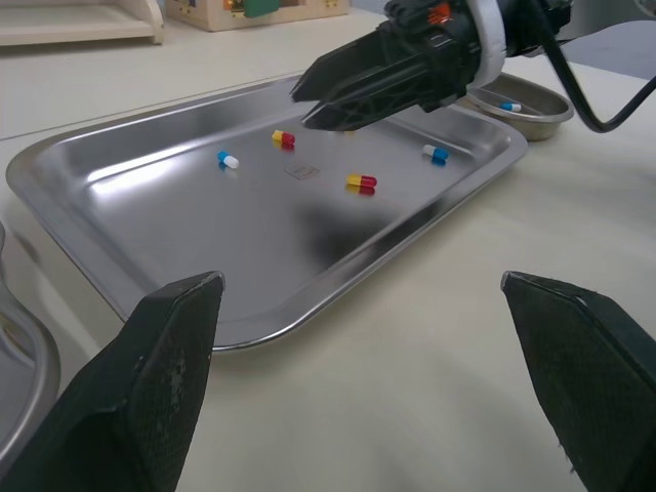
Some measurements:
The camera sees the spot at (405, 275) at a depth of 8.3 inches.
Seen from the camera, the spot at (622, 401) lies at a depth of 2.5 inches.
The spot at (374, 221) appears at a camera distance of 9.7 inches.
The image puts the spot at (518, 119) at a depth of 13.5 inches.
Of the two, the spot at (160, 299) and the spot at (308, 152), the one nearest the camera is the spot at (160, 299).
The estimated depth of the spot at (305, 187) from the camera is 10.7 inches.
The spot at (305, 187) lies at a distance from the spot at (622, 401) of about 8.9 inches.
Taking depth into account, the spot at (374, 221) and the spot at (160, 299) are 7.1 inches apart.
